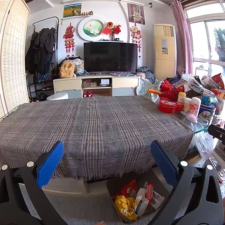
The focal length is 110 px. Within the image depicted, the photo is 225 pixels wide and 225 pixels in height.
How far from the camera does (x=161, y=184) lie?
295 millimetres

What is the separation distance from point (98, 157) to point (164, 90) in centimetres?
62.1

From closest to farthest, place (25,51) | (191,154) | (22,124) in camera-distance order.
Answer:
1. (22,124)
2. (191,154)
3. (25,51)

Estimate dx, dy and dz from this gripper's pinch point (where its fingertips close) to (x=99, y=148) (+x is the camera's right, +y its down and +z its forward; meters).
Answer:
(-0.030, 0.065, 0.148)

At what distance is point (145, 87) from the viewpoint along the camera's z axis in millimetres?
1806

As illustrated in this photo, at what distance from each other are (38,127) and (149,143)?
0.416 m

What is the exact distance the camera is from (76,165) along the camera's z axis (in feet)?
0.897

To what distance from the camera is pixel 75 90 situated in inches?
65.16

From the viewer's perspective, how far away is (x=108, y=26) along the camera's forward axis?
165.3 cm

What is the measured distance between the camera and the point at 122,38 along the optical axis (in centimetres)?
185.7

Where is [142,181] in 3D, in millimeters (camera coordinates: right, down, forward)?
(134, 304, 382)

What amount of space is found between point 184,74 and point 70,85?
5.184 feet

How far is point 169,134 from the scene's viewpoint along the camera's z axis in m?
0.331

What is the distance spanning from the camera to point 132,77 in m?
1.694

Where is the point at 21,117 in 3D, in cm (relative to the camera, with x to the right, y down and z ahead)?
(-48.7, 3.1, 42.1)

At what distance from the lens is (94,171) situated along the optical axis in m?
0.295

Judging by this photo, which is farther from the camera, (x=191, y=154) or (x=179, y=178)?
(x=191, y=154)

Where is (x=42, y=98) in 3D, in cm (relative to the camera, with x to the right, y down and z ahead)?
(-141.4, -28.1, 180.6)

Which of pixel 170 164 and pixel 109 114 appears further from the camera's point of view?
pixel 109 114

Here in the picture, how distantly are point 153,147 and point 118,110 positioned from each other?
0.436 metres

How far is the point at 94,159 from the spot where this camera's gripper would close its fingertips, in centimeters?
18.0

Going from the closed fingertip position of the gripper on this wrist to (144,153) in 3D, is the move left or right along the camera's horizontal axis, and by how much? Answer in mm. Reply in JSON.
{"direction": "right", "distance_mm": 108}

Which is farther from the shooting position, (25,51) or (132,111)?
(25,51)

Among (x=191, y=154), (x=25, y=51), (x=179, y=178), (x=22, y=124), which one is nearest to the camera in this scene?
(x=179, y=178)

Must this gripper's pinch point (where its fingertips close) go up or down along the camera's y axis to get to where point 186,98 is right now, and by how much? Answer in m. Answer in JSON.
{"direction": "up", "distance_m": 0.112}

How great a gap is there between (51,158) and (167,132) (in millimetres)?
372

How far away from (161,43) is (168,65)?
18.47 inches
